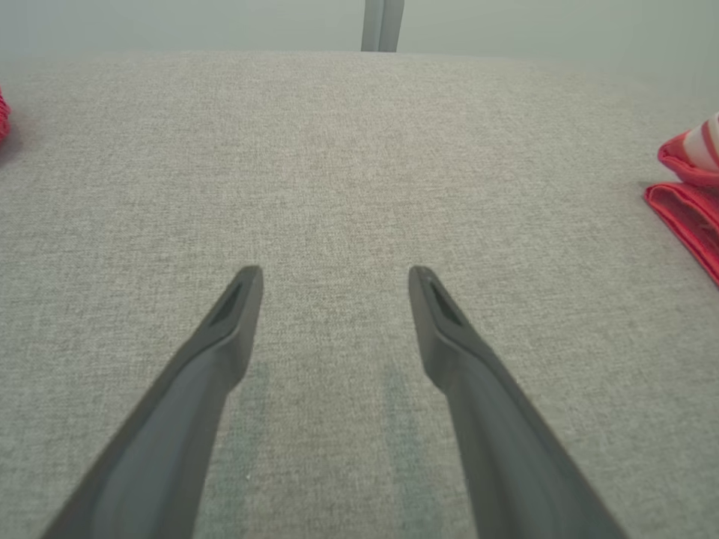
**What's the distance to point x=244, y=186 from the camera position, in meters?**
0.18 m

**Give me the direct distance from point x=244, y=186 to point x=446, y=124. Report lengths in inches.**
6 in

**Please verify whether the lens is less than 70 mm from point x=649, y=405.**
no

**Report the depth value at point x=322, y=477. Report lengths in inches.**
5 in

